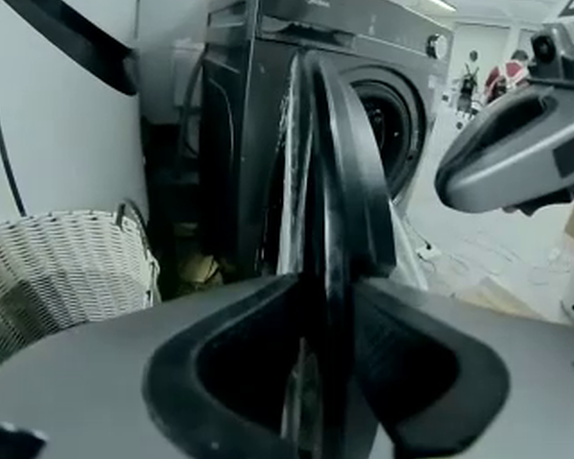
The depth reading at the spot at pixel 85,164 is 17 inches.
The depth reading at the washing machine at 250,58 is 16 inches.
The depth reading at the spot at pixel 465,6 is 133 inches.
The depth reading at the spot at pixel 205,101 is 29 inches.
